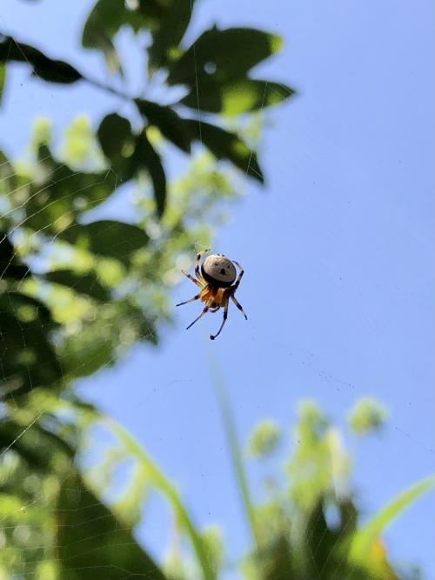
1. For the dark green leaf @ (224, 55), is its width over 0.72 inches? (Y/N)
Y.
